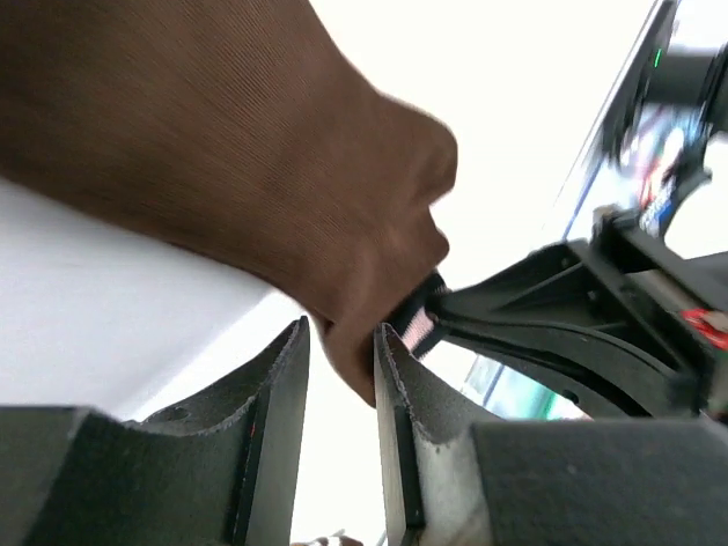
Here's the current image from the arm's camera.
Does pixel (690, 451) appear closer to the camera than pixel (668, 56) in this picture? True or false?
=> true
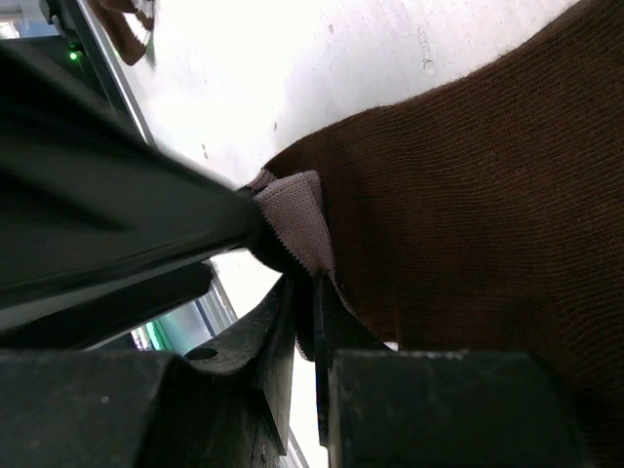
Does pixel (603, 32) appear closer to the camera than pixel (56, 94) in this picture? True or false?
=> true
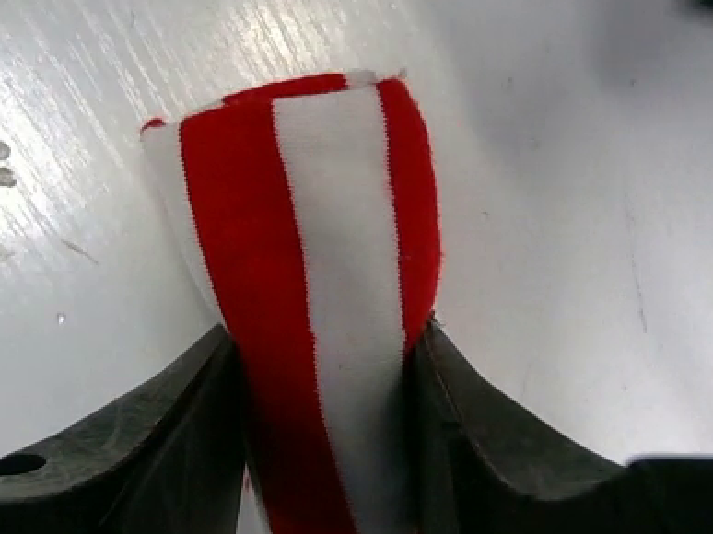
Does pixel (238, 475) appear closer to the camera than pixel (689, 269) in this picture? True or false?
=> true
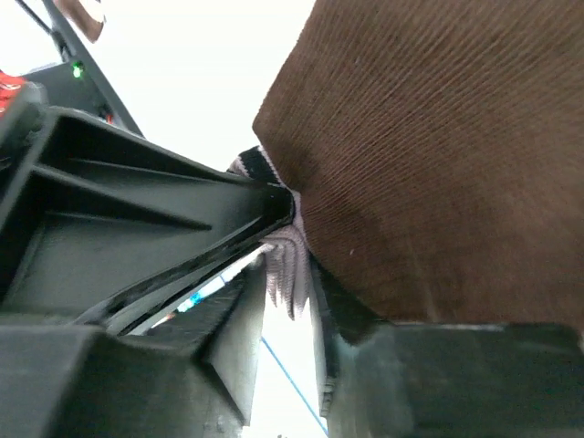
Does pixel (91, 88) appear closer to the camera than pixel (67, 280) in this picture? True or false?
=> false
